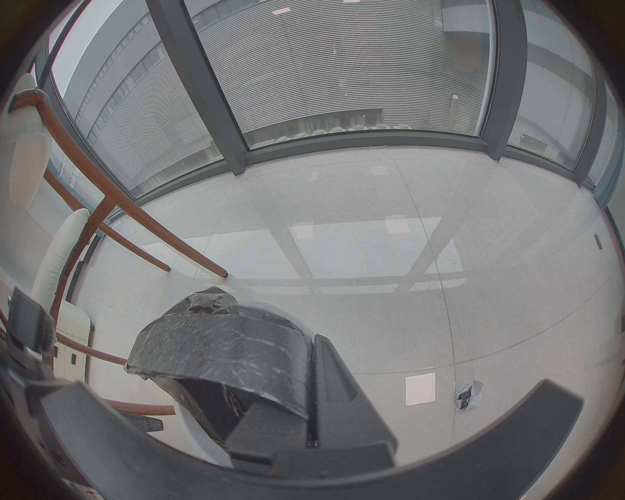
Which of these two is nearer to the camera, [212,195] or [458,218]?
[458,218]

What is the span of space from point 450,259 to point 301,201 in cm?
48.4

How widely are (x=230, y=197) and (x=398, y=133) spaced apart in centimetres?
82.4

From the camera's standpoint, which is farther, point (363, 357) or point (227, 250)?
point (227, 250)

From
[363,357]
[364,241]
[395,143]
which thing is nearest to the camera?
[363,357]

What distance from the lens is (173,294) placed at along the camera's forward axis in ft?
1.592

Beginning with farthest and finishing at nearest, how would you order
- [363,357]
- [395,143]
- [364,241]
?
[395,143]
[364,241]
[363,357]

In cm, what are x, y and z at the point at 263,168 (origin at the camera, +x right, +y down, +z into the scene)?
(-23.1, -40.4, 75.0)

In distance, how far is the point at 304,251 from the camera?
46.0cm

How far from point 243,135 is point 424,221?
36.08 inches

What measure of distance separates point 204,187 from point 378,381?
1105 mm

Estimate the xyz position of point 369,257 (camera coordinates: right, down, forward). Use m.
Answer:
(0.149, 0.015, 0.409)

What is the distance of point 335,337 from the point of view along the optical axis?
33.5 cm

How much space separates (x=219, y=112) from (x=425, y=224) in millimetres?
926

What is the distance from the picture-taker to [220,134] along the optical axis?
1.960ft

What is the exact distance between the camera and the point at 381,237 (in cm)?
42.9

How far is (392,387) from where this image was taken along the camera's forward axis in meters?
0.258

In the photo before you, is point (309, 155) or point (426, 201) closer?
point (426, 201)

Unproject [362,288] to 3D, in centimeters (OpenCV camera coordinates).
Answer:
(12.1, 8.5, 37.5)

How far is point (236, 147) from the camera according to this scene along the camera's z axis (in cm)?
71.4

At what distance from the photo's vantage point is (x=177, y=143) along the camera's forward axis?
0.752 m

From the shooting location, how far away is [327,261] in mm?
429

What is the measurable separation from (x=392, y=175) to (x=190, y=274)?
2.631ft
